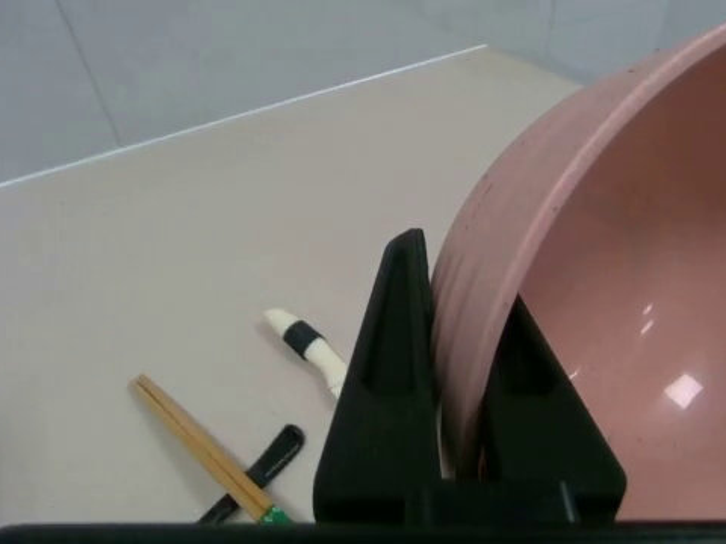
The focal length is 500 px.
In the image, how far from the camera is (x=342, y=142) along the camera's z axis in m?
0.685

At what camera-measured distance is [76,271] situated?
0.513 metres

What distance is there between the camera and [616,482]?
60 millimetres

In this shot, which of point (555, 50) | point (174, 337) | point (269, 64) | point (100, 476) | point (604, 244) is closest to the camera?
point (604, 244)

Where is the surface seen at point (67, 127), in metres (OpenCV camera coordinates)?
(-0.356, -0.175, 0.628)

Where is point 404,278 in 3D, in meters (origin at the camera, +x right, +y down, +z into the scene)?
(0.008, 0.001, 0.096)

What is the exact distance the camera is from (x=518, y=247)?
0.233 feet

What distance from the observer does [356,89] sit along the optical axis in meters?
0.788

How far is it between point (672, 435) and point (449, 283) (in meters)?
0.108

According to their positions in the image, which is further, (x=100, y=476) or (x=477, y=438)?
(x=100, y=476)

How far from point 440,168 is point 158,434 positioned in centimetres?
43.0

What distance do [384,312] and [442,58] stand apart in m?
0.869

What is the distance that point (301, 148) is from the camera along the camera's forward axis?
0.677 meters

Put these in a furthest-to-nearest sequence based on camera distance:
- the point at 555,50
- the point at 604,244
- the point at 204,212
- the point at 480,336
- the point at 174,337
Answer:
the point at 555,50
the point at 204,212
the point at 174,337
the point at 604,244
the point at 480,336

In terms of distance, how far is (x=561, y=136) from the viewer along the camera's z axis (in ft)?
0.258

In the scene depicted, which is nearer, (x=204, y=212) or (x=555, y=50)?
(x=204, y=212)

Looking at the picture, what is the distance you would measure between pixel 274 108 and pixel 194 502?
0.586 m

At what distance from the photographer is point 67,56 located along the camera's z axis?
1.932 feet

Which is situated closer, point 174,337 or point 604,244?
point 604,244

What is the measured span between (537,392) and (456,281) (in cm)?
2.3

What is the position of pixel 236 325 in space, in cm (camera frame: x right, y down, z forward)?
(-10.9, 4.7, 43.9)

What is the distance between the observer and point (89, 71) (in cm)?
60.8

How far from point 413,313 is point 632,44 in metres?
1.356
